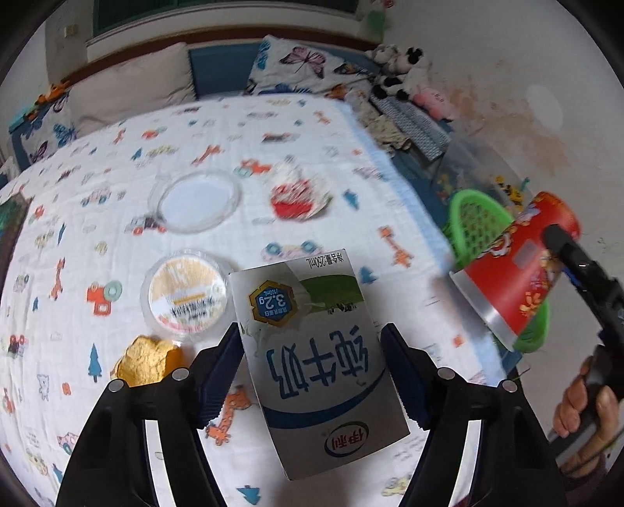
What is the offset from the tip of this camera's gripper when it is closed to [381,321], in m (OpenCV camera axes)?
(0.059, 0.013, 0.062)

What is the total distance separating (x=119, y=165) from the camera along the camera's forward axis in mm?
238

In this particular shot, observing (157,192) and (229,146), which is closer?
(157,192)

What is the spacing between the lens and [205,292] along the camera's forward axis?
5.92 inches

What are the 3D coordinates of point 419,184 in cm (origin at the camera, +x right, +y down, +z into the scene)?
(41.6, -31.3, 82.8)

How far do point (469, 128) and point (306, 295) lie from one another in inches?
46.25

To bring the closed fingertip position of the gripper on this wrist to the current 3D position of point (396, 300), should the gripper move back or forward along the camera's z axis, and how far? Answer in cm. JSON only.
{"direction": "forward", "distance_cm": 7.5}

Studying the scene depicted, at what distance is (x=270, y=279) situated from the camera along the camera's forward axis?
0.112m

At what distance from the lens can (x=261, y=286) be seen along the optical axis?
0.110 metres

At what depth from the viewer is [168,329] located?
126 mm

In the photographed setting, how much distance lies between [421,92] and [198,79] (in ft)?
3.368

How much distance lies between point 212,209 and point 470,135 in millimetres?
1132

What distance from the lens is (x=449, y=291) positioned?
22.2cm

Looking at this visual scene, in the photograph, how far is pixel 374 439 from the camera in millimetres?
85

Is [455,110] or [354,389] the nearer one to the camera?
[354,389]

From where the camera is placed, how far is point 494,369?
180 mm

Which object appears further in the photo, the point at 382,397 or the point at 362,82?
the point at 362,82

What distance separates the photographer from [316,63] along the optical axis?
2.585 ft

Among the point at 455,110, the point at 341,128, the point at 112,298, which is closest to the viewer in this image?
the point at 112,298

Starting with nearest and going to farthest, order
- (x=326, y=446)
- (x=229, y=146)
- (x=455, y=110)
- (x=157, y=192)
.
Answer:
(x=326, y=446) → (x=157, y=192) → (x=229, y=146) → (x=455, y=110)

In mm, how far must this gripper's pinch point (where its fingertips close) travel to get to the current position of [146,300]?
113

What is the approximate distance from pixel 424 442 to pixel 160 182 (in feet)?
1.229

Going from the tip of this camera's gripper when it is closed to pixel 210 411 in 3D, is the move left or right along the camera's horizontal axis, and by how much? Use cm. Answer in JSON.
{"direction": "left", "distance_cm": 3.5}

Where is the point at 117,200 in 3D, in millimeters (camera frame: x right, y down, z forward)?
(-229, -77, 208)

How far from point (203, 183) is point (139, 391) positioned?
0.231 metres

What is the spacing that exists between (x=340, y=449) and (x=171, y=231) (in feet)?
0.719

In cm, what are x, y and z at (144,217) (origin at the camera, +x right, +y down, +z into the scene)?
(-17.3, -5.1, 20.3)
